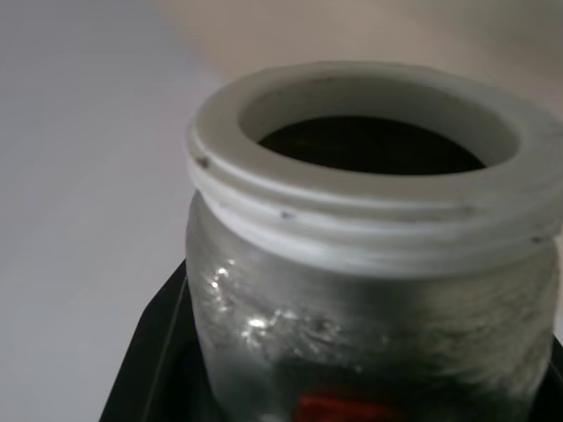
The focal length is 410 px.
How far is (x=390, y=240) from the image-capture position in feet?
0.240

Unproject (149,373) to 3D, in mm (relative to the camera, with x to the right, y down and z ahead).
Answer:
(-19, 23, 58)

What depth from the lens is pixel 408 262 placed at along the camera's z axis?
0.236ft

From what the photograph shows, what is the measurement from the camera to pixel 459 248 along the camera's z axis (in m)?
0.074

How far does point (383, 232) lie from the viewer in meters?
0.073

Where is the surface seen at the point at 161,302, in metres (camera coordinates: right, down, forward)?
(-0.020, 0.015, 0.067)

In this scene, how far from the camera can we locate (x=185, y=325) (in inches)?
2.53

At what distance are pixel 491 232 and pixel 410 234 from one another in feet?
0.063

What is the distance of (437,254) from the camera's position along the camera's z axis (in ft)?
0.238

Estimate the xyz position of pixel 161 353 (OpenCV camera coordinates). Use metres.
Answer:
(-0.018, 0.021, 0.060)

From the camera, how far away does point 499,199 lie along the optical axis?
85mm

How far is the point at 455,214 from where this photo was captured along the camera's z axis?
3.00 inches

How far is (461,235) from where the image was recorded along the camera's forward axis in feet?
0.246
